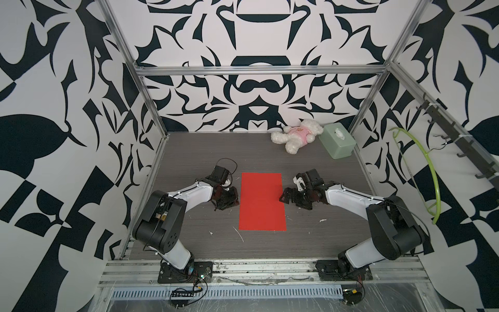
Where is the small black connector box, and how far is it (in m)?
(350, 295), 0.730 m
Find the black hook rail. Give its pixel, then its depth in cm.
(444, 125), 65.5 cm
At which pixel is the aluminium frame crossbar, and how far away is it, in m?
(376, 69), 0.945 m
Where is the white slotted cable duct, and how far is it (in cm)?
(234, 292), 71.7 cm
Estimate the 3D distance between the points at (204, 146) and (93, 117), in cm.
58.0
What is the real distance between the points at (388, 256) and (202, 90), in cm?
99.3
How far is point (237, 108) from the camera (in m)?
1.134
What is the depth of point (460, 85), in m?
0.626
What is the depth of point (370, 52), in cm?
90.1
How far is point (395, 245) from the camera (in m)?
0.442
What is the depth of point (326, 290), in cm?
72.3
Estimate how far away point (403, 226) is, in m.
0.476
